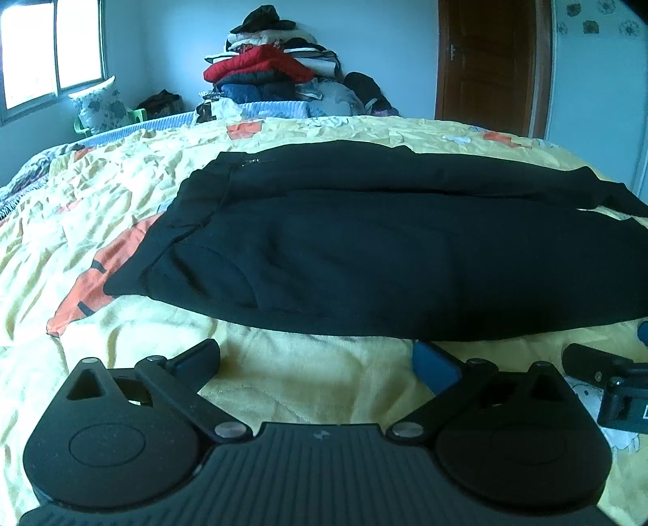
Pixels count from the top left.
Give me the direct distance from point <338, 234> to point <316, 103>.
a: 0.77 m
b: 0.51 m
c: 1.79 m
d: 1.18 m
c

Point <526, 65> is how far from the camera?
a: 1.49 m
b: 4.70 m
c: 2.65 m
a

Estimate the distance between the camera and point <338, 234>.
a: 0.20 m
b: 0.11 m
a

Where along the depth axis is point <428, 92>, counting from the camera?
a: 3.19 m
b: 1.93 m
b

Can you measure point <139, 291> to point <526, 65>?
a: 2.72 m
b: 0.72 m
c: 1.40 m
a

How far away from the viewer does point <488, 186> sit?
a: 0.12 m
b: 0.03 m
c: 0.06 m
d: 0.24 m
d

how far is it point <488, 186> to point <532, 58>
a: 2.48 m
b: 3.87 m
a

Now determine: point <139, 291> or point <316, 103>, which is farther from the camera?
a: point <316, 103>
b: point <139, 291>
a

